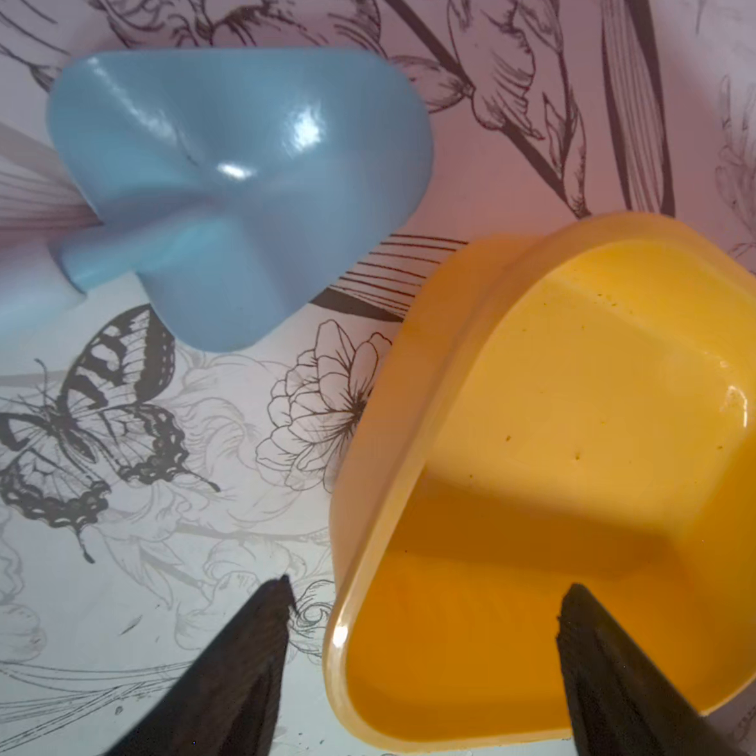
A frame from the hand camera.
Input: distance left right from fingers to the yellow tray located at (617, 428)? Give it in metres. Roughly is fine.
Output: 0.10 m right
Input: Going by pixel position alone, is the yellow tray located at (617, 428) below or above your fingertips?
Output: above
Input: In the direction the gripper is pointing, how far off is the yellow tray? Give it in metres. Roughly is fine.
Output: 0.12 m
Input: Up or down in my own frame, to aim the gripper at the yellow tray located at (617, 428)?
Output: down
